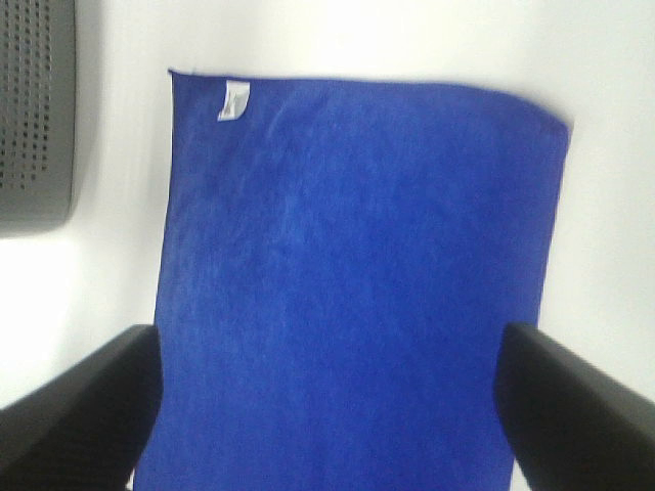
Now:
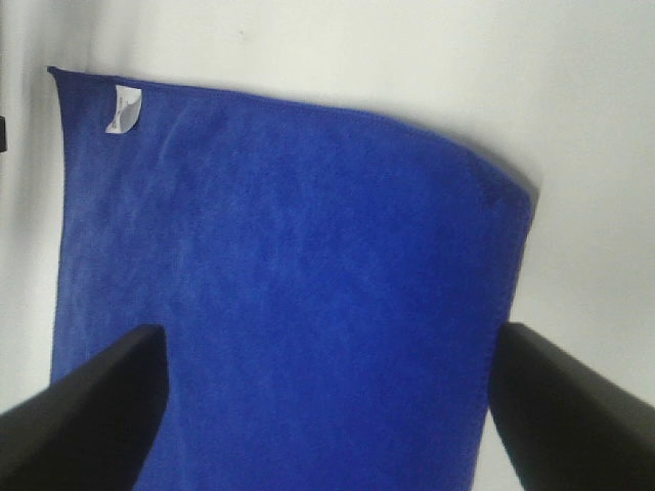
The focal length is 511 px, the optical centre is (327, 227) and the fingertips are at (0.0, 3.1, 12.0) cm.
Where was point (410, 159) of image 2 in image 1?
[481, 112]
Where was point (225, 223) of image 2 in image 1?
[327, 179]
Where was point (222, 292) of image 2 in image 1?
[325, 232]
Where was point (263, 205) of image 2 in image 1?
[360, 161]
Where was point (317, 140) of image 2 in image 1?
[406, 108]
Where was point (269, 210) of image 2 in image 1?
[366, 164]
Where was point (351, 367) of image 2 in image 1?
[438, 269]
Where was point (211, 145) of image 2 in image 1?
[313, 121]
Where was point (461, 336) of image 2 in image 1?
[522, 231]
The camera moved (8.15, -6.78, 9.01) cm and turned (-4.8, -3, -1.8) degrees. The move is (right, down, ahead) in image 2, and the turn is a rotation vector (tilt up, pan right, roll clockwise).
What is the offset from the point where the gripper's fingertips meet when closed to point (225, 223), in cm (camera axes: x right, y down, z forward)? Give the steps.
Same point in image 1: (327, 179)
Lens distortion: small
Corrected for the turn = (327, 179) rotated by (4.8, 3, 1.8) degrees = (356, 136)
Shift in x = 356 - 225 = 131 px
Pixels from centre = 356 - 327 = 29 px
Depth = (focal length × move right - pixels from centre × move ahead) / shift = (511 × 8.15 - 29 × 9.01) / 131 = (4164.65 - 261.29) / 131 = 3903.36 / 131 = 29.8 cm
Right of the camera = (x - centre x) × depth / focal length = (225 - 327) × 29.8 / 511 = -5.9 cm
Down from the camera = (y - centre y) × depth / focal length = (223 - 227) × 29.8 / 511 = -0.2 cm
From the fingertips = (right, down, depth) - fingertips = (-5.9, -0.2, 29.8) - (0.0, 3.1, 12.0) = (-5.9, -3.3, 17.8) cm
Would closing now pinch that exact spot? no
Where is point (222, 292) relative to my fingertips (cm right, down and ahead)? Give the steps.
Same point in image 1: (325, 232)
Lens distortion: small
Corrected for the turn = (325, 232) rotated by (4.8, 3, 1.8) degrees = (352, 189)
Shift in x = 352 - 222 = 130 px
Pixels from centre = 352 - 327 = 25 px
Depth = (focal length × move right - pixels from centre × move ahead) / shift = (511 × 8.15 - 25 × 9.01) / 130 = (4164.65 - 225.25) / 130 = 3939.4 / 130 = 30.3 cm
Right of the camera = (x - centre x) × depth / focal length = (222 - 327) × 30.3 / 511 = -6.2 cm
Down from the camera = (y - centre y) × depth / focal length = (292 - 227) × 30.3 / 511 = 3.9 cm
From the fingertips = (right, down, depth) - fingertips = (-6.2, 3.9, 30.3) - (0.0, 3.1, 12.0) = (-6.2, 0.8, 18.3) cm
Would closing now pinch that exact spot? no
